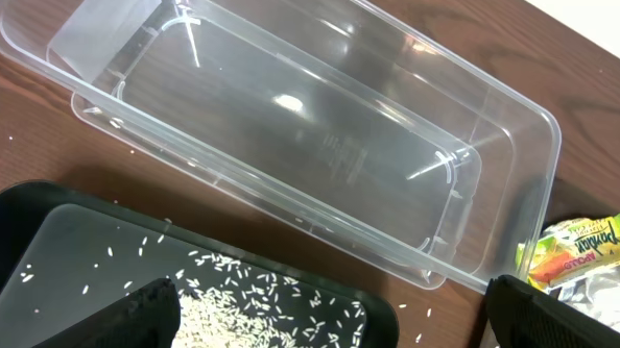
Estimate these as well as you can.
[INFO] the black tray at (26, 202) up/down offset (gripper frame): Down 0.04 m.
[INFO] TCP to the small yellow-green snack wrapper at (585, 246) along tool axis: 0.19 m.
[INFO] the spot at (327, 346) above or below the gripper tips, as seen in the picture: Below.
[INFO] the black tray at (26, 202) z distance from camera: 0.22 m.
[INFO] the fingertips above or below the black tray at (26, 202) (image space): Below.
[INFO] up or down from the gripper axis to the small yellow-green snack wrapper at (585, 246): Down.
